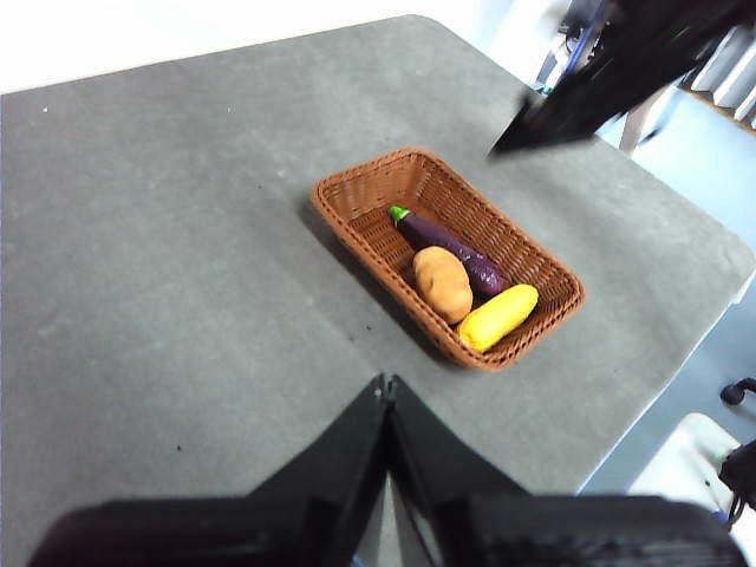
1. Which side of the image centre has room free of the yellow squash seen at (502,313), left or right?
left
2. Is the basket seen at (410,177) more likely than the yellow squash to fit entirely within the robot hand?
no
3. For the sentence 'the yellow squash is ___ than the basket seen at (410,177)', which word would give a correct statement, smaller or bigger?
smaller
